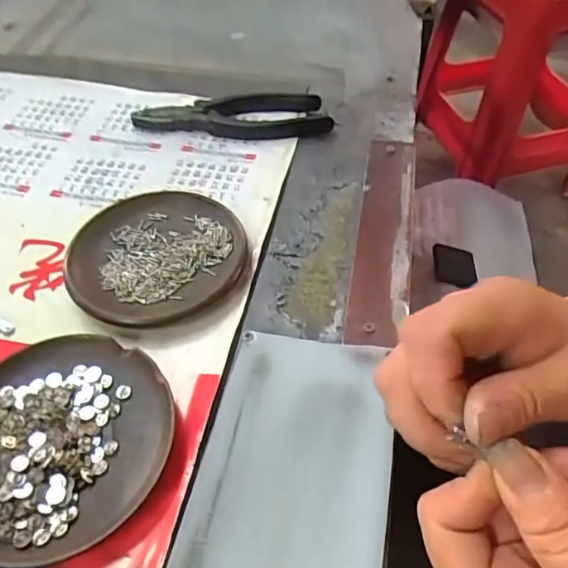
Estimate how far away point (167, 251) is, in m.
0.345
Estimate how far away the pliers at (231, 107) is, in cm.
45.5
